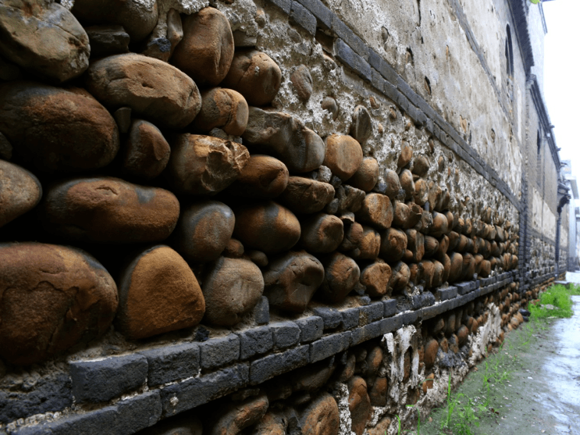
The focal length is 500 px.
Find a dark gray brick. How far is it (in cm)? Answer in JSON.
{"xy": [202, 389], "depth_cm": 94.2}
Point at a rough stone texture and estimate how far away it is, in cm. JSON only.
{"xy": [109, 211], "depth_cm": 79.4}
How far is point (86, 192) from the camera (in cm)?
77.2
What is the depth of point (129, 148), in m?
0.841
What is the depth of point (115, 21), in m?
0.846
